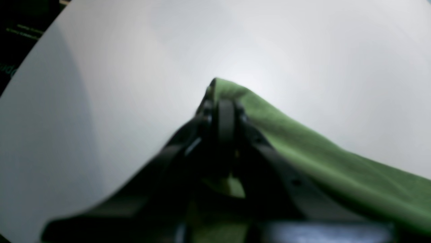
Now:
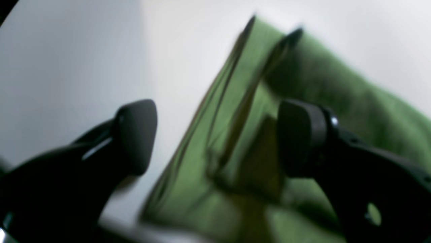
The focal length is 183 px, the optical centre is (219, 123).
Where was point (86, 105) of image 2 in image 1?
[57, 192]
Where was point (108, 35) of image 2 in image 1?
[74, 134]
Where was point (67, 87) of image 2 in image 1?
[43, 180]
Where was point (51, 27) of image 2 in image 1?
[30, 135]
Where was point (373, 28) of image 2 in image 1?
[282, 89]
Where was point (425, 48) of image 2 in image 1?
[327, 95]
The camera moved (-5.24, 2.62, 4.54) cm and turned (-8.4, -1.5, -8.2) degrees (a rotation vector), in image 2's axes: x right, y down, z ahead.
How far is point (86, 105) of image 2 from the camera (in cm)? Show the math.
In image 1: (57, 192)
Lens distortion: small
Corrected for the turn = (57, 192) rotated by (8.4, 1.5, 8.2) degrees = (65, 140)
Parallax in y = 140 - 105 = 35 px
Pixels from centre = 140 - 123 = 17 px
Depth = (focal length · move down - pixels from centre · move ahead) / parallax = (183 · 2.62 - 17 · 4.54) / 35 = (479.46 - 77.18) / 35 = 402.28 / 35 = 11.5 cm
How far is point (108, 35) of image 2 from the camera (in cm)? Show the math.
In image 1: (74, 134)
Lens distortion: small
Corrected for the turn = (74, 134) rotated by (8.4, 1.5, 8.2) degrees = (82, 87)
Parallax in y = 87 - 35 = 52 px
Pixels from centre = 87 - 123 = -36 px
Depth = (focal length · move down - pixels from centre · move ahead) / parallax = (183 · 2.62 - (-36) · 4.54) / 52 = (479.46 - (-163.44)) / 52 = 642.9 / 52 = 12.4 cm
